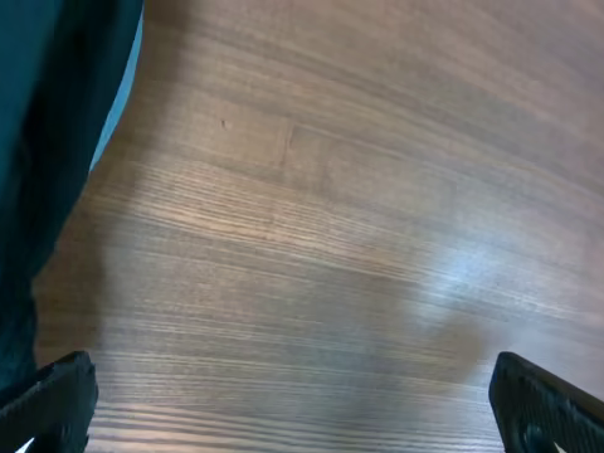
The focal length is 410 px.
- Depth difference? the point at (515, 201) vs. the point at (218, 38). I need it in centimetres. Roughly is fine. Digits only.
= 11
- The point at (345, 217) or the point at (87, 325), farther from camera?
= point at (345, 217)
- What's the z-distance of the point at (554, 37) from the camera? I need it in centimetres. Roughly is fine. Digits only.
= 46
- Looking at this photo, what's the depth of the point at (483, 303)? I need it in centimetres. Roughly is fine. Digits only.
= 39
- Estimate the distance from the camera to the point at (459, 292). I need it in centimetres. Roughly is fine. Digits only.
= 38
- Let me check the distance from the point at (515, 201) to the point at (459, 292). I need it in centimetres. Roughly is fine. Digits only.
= 12
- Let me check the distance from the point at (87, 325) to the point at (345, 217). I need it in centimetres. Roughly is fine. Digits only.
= 20
